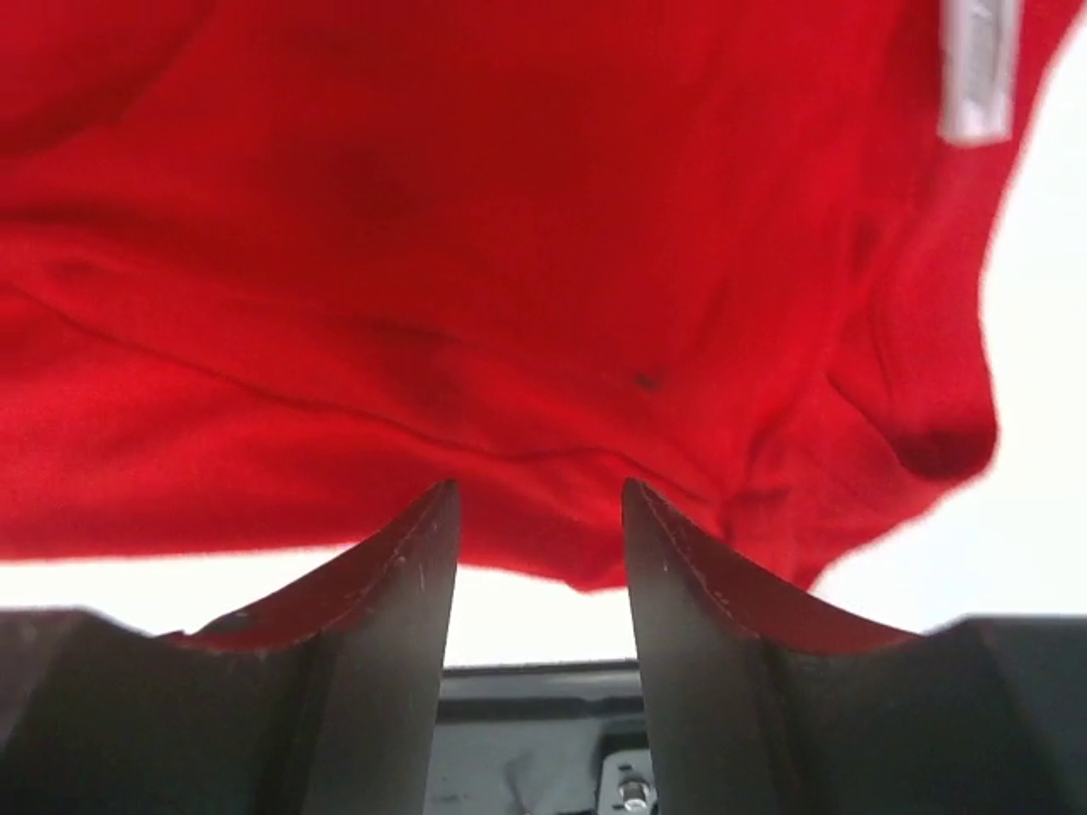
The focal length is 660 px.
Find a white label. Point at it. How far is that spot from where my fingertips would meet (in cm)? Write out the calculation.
Where the fingertips would meet: pixel (539, 494), depth ≈ 14.9 cm
White label: pixel (977, 77), depth ≈ 11.0 cm
Ahead = object depth - fingertip depth = 11.0 - 14.9 = -3.9 cm
Right of the fingertips ≈ 7.4 cm
Down from the fingertips ≈ -7.5 cm
Straight-line distance = sqrt(ahead^2 + right^2 + down^2) = sqrt((-3.9)^2 + 7.4^2 + (-7.5)^2) = 11.2 cm
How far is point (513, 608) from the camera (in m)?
0.22
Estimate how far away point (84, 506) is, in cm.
16.3
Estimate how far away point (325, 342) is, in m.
0.14
